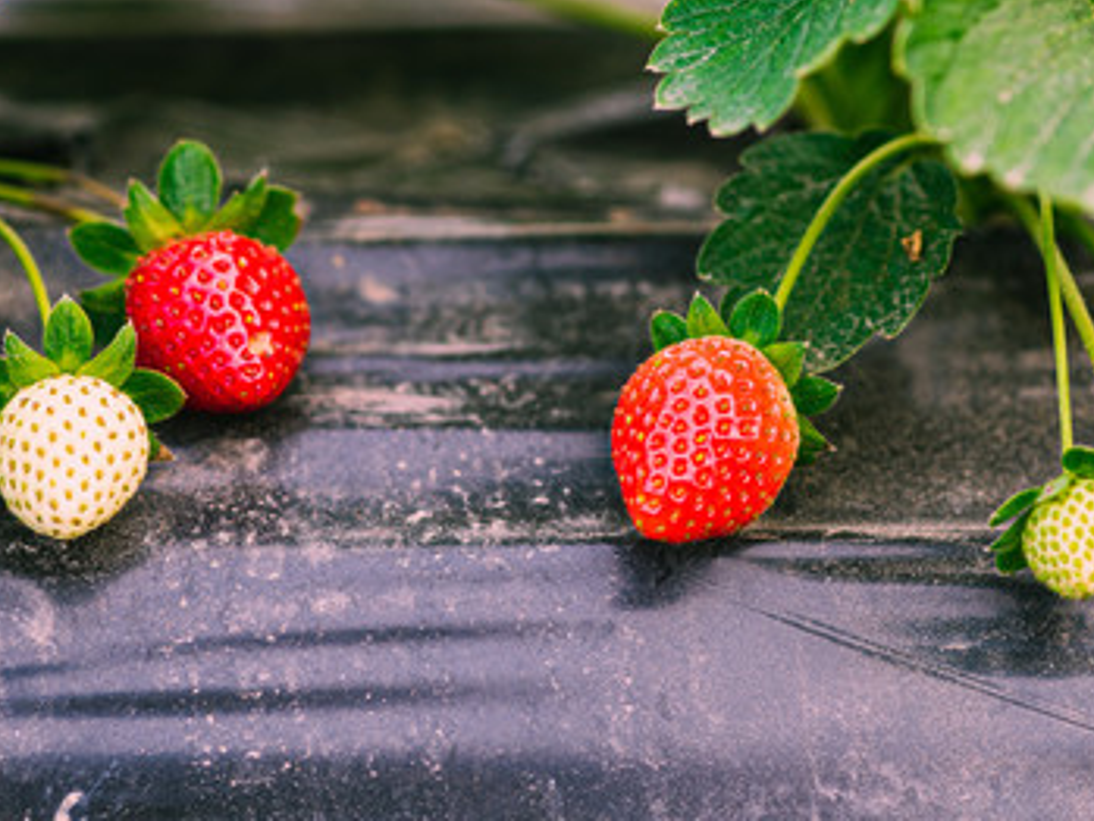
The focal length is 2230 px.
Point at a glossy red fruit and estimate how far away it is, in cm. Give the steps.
Position in the image: (703, 440)
Edge pixels: (666, 540), (738, 339)
Span in pixels = √((738 − 666)² + (540 − 339)²) = 214 px
Actual span ≈ 3.5 cm
Depth = focal length × actual span / span in pixels = 2230 × 3.5 / 214 = 36.5 cm
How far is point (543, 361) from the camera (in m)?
0.428
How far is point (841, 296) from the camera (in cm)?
40.3
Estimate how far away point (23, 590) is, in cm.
36.4
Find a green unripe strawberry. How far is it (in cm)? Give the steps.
Position in the image: (64, 424)
Edge pixels: (54, 537), (73, 302)
Span in pixels = √((73 − 54)² + (537 − 302)²) = 236 px
Actual span ≈ 3.9 cm
Depth = focal length × actual span / span in pixels = 2230 × 3.9 / 236 = 36.9 cm
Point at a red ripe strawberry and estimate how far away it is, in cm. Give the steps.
Position in the image: (205, 283)
Edge pixels: (158, 180), (268, 402)
Span in pixels = √((268 − 158)² + (402 − 180)²) = 248 px
Actual span ≈ 4.4 cm
Depth = focal length × actual span / span in pixels = 2230 × 4.4 / 248 = 39.6 cm
